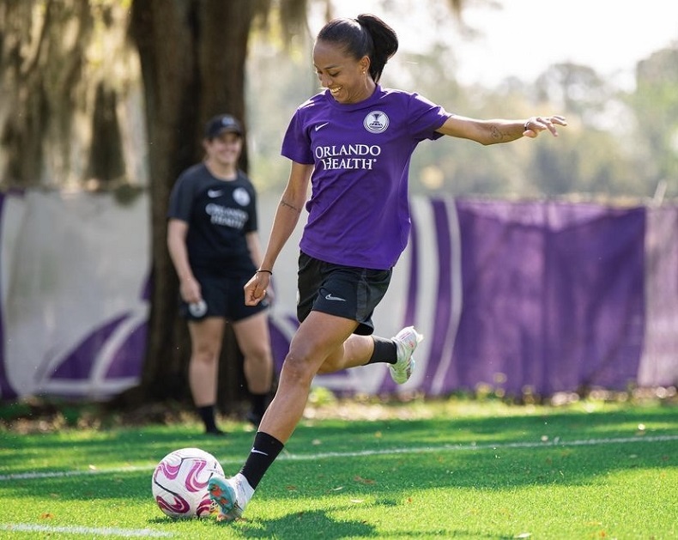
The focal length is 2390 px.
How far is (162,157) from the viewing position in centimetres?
2308

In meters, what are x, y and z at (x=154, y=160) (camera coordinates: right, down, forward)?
(-1.78, -1.07, 23.22)

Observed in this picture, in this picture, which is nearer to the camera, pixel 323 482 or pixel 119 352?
pixel 323 482

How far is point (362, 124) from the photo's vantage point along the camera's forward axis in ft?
38.2

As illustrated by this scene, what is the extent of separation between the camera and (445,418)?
70.5ft

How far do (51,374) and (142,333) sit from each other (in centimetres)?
107

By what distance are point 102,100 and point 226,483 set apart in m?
19.6

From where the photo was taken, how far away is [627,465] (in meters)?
13.3

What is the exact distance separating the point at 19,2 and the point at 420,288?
211 inches

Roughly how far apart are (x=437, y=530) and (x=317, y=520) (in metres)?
0.81

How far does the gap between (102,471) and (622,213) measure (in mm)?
13807

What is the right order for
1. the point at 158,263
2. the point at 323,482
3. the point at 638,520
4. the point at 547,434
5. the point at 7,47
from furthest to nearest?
the point at 7,47 → the point at 158,263 → the point at 547,434 → the point at 323,482 → the point at 638,520

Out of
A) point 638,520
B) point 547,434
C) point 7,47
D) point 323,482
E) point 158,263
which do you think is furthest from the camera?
point 7,47

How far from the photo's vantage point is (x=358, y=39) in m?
11.6

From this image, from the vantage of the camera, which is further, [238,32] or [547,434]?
[238,32]

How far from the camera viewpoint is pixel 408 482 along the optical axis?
12523 mm

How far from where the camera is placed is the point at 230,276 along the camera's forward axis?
18.4 meters

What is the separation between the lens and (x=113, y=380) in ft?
83.5

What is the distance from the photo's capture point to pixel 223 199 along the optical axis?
60.6 ft

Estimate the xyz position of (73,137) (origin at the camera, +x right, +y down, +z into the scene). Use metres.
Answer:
(-3.27, -1.63, 29.52)

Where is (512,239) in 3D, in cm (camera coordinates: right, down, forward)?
(195, -34, 2691)

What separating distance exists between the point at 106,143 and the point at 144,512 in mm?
18655
